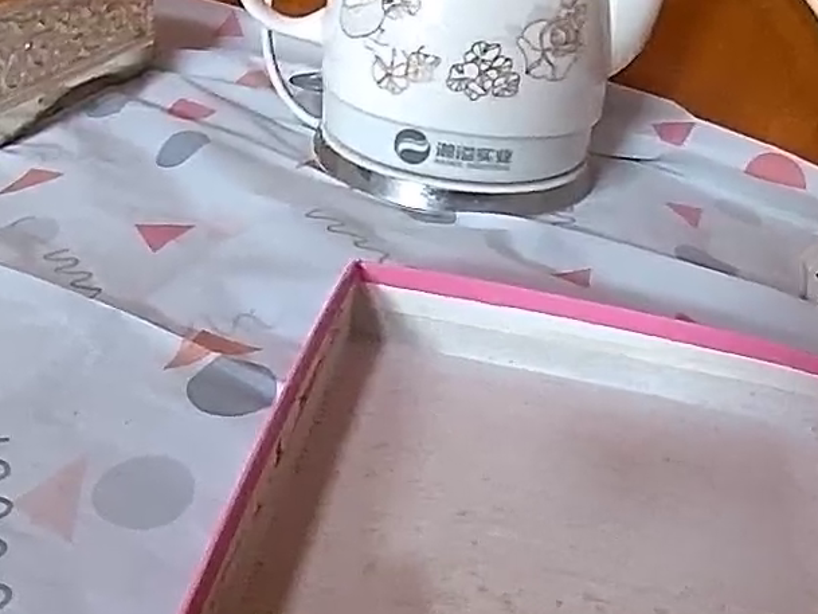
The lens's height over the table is 7.0 in.
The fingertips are 2.5 in off the table.
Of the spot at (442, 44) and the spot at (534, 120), the spot at (534, 120) is lower.
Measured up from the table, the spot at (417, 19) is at 3.6 in.
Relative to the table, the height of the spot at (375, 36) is 3.1 in.
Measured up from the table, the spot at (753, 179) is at 0.7 in.
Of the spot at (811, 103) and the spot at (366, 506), the spot at (366, 506) is lower.
